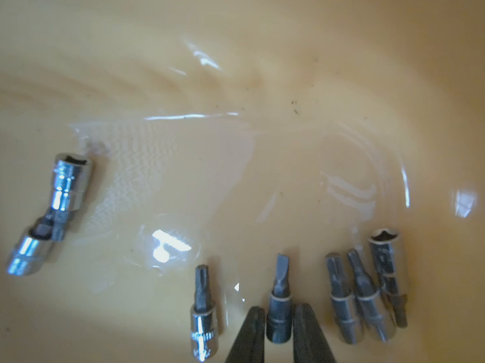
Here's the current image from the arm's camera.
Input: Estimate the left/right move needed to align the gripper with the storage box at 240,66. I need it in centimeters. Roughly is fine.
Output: About 1 cm to the left, I think.
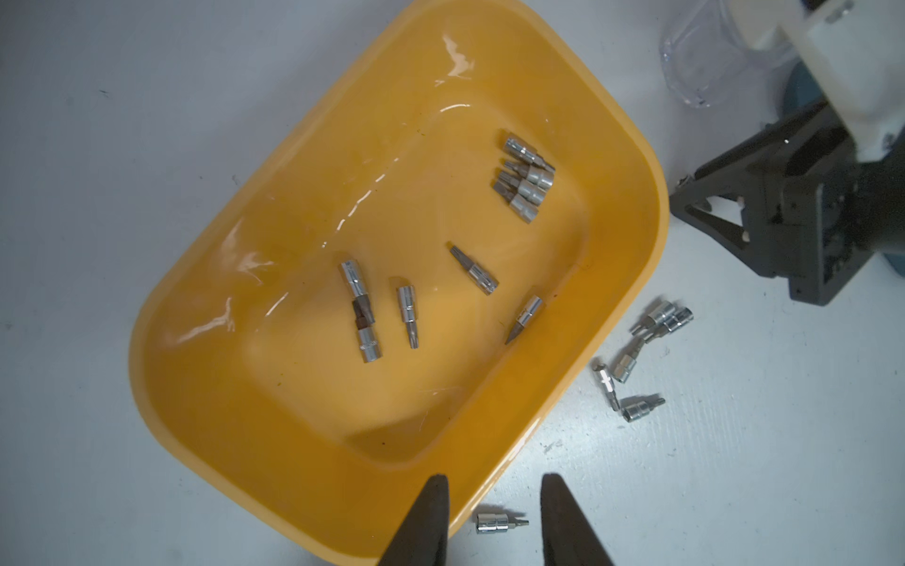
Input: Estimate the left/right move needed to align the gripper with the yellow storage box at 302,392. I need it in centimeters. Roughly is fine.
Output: About 10 cm to the left, I think.
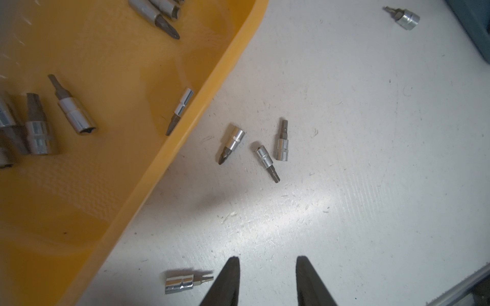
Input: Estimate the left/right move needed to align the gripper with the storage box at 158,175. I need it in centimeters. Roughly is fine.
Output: About 4 cm to the left, I think.
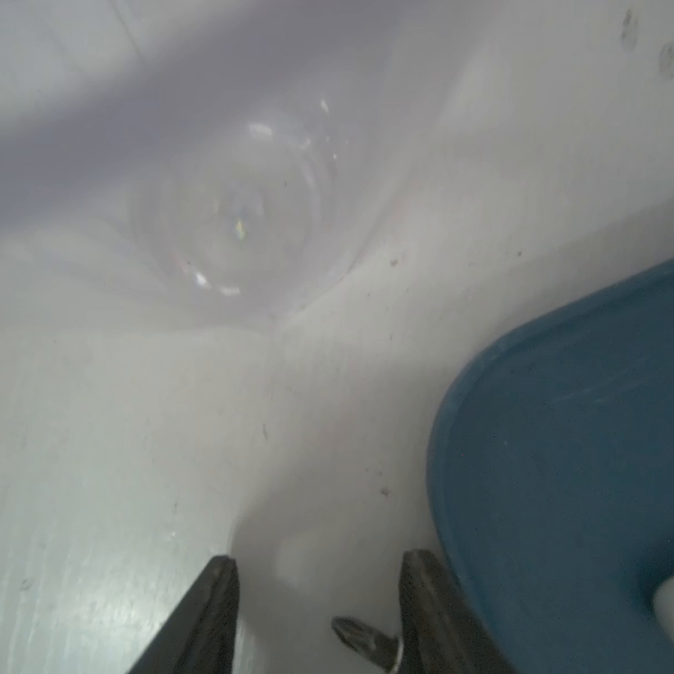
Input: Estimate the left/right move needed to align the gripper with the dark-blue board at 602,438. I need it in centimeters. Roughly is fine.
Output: About 8 cm to the right, I think.
